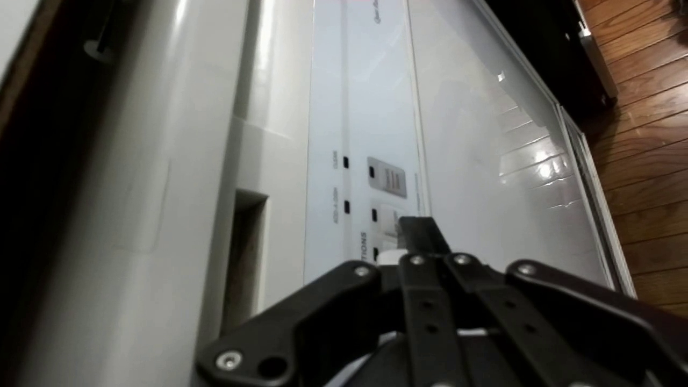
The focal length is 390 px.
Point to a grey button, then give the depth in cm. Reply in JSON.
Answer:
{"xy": [391, 178], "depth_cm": 19.3}

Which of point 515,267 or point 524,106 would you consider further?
point 524,106

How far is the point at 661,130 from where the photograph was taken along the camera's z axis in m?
0.805

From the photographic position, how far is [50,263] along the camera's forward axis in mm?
97

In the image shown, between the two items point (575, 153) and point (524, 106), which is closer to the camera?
point (524, 106)

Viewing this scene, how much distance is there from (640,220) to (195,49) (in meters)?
0.917

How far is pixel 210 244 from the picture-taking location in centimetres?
10.8

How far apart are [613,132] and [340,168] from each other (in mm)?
917

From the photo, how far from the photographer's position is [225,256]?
0.128 meters

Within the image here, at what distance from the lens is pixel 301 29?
19.2cm

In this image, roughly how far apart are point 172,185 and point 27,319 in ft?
0.146

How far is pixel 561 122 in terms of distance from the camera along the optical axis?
683 millimetres

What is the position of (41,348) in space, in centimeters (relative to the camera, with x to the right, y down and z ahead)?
(-6.6, 3.3, 8.6)

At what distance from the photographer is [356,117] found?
0.194 metres

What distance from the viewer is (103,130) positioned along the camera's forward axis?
0.109 meters

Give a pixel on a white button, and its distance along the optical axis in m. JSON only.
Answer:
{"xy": [387, 220], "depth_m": 0.180}

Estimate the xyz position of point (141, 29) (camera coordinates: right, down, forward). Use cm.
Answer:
(-6.5, -5.3, 12.5)

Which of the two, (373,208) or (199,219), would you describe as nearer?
(199,219)

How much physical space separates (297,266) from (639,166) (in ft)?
3.009
